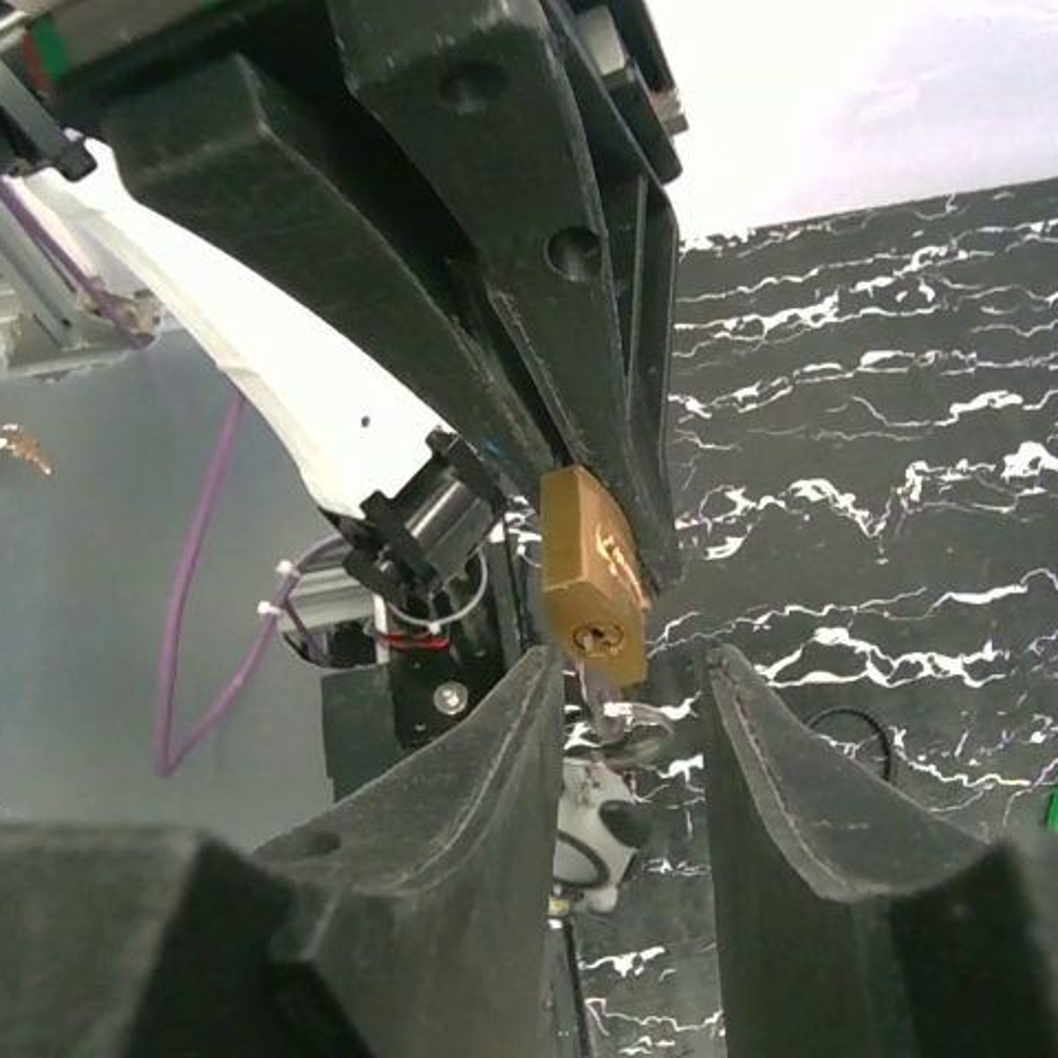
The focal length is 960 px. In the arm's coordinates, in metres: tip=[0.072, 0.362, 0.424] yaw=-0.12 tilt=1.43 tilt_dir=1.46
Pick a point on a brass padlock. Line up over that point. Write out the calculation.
Brass padlock: pixel (598, 600)
Spot straight below the gripper: (633, 692)
Offset right in the image ≈ -0.005 m
Offset up in the image ≈ 0.008 m
Image right, in the arm's axes = (cos(yaw), sin(yaw)) = (cos(-0.12), sin(-0.12)) = (0.993, -0.120)
Image up, in the arm's axes = (-sin(yaw), cos(yaw)) = (0.120, 0.993)
Move = offset right × image right + offset up × image up = -0.005 × (0.993, -0.120) + 0.008 × (0.120, 0.993) = (-0.004, 0.009) m
Goal = tip + move = (0.072, 0.362) + (-0.004, 0.009) = (0.068, 0.371) m
Distance to move = √((-0.004)² + 0.009²) = 0.010 m
Lined up before moving (within 0.02 m)? 0.010 < 0.02, so yes
